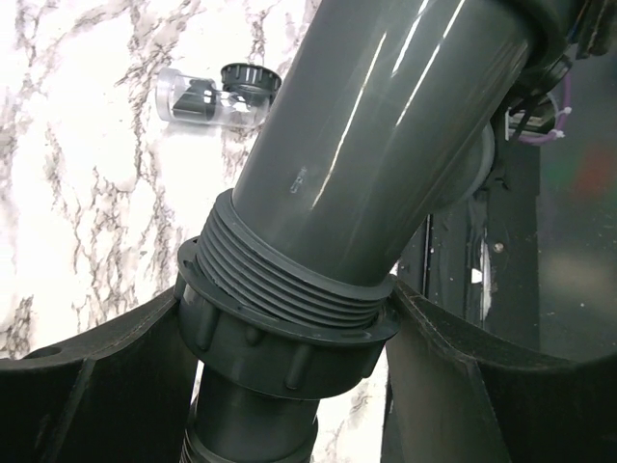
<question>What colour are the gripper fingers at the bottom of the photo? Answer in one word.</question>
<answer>Black</answer>
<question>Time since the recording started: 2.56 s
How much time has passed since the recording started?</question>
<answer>2.56 s</answer>
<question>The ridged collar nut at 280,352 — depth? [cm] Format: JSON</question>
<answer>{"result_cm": 8.9}</answer>
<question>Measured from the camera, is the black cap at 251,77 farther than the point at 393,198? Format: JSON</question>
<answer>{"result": true}</answer>
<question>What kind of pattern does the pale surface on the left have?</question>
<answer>Grey marble-like veining</answer>
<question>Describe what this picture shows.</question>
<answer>A dark grey plastic pipe with a threaded end and a ribbed collar is held between black gripper fingers above a marble-patterned surface, with a clear tube-shaped piece with a dark cap lying behind it.</answer>
